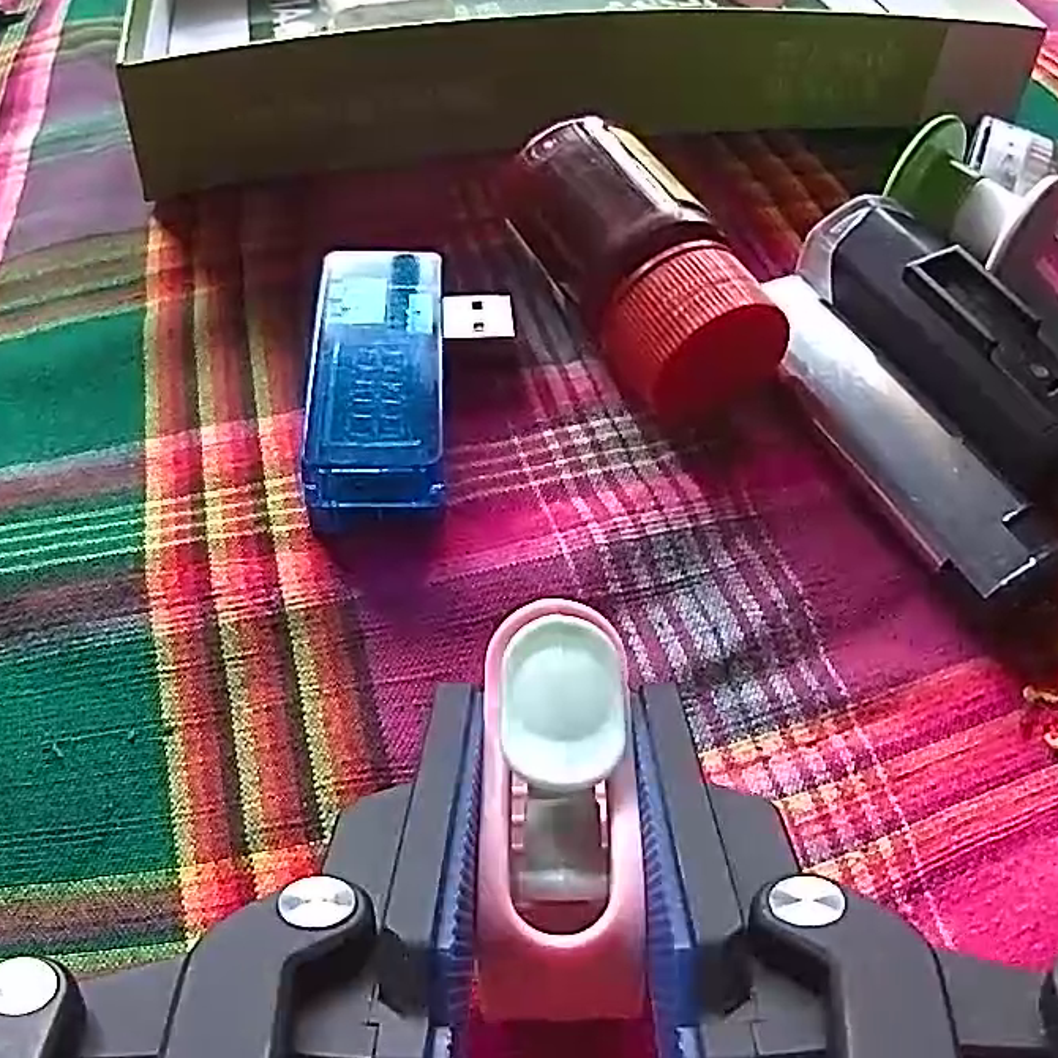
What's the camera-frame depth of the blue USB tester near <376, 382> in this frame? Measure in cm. About 15 cm.
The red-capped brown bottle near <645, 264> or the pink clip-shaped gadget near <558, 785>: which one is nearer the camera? I'd say the pink clip-shaped gadget.
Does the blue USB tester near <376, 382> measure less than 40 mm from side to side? Yep
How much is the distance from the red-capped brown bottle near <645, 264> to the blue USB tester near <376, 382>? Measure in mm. Roughly 47 mm.
